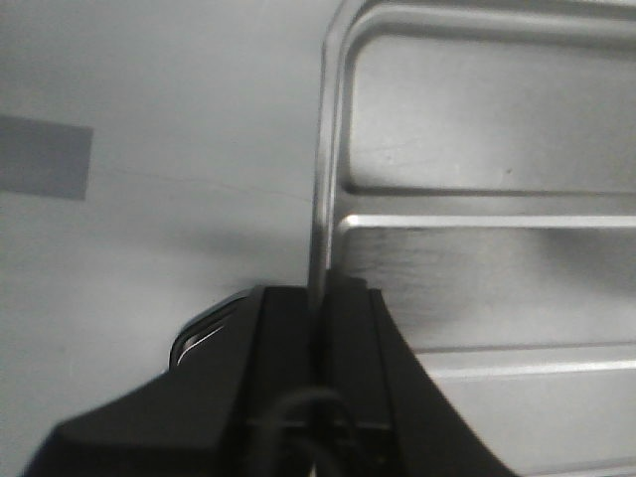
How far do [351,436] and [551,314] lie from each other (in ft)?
0.394

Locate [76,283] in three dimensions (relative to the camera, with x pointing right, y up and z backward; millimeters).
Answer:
(-434, -128, -932)

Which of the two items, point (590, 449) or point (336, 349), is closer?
point (336, 349)

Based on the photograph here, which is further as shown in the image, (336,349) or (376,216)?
(376,216)

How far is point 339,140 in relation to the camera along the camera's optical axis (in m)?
0.136

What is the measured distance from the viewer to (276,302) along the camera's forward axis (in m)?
0.108

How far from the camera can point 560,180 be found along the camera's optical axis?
15.3 cm

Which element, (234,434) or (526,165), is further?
(526,165)

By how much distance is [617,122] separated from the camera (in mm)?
151

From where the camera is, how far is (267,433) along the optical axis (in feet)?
0.241

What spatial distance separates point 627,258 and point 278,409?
0.447 feet

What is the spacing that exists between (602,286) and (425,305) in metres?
0.059

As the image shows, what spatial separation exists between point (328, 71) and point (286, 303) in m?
0.056

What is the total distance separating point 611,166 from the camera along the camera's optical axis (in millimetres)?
152

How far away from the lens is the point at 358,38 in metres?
0.133

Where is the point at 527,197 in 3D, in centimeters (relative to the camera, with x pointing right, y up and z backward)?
(6.8, 0.6, -15.2)

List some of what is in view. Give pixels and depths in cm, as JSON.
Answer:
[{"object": "tray", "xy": [497, 249], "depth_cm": 15.3}]

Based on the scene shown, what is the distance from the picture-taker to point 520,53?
0.144 meters
